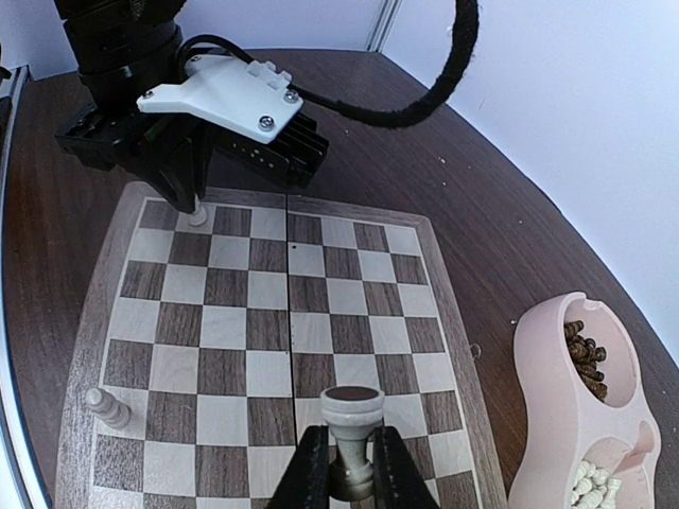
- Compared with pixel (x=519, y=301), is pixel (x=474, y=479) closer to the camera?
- Yes.
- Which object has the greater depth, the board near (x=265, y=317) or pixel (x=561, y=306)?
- Pixel (x=561, y=306).
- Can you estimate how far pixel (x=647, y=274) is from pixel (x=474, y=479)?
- 48.5 centimeters.
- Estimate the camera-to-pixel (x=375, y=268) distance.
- 29.0 centimeters.
